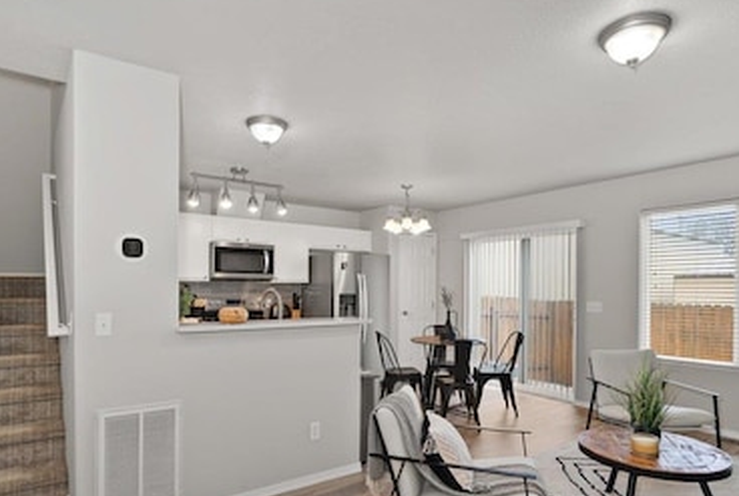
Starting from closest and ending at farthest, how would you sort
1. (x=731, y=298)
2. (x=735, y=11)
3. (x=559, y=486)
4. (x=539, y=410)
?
(x=735, y=11), (x=559, y=486), (x=731, y=298), (x=539, y=410)

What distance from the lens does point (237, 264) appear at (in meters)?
6.12

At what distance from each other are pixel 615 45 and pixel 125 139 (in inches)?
105

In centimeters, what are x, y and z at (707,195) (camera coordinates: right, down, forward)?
(340, -49, 501)

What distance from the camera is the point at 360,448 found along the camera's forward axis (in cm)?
375

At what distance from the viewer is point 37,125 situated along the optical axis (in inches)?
210

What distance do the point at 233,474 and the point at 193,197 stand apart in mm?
3664

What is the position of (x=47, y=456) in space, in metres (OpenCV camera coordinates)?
(-2.18, 1.43, 3.24)

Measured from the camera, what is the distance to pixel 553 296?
6467 mm

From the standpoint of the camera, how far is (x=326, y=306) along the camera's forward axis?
7016 millimetres

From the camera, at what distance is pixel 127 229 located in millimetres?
2894

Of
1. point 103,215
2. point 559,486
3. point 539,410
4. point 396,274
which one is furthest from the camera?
point 396,274

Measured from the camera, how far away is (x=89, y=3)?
2.43 meters

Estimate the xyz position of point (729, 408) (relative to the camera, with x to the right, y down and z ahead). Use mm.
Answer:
(3525, 1588, 4620)

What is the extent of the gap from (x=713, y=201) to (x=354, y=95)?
3.82 metres

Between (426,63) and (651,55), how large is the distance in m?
1.22

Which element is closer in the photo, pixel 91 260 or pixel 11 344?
pixel 91 260

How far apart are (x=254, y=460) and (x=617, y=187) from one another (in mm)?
4941

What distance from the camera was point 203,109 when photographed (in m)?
3.82

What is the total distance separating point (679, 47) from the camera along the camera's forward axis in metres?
2.76

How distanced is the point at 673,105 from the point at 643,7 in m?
1.50

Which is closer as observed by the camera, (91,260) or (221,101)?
(91,260)

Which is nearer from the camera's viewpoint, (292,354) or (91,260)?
(91,260)
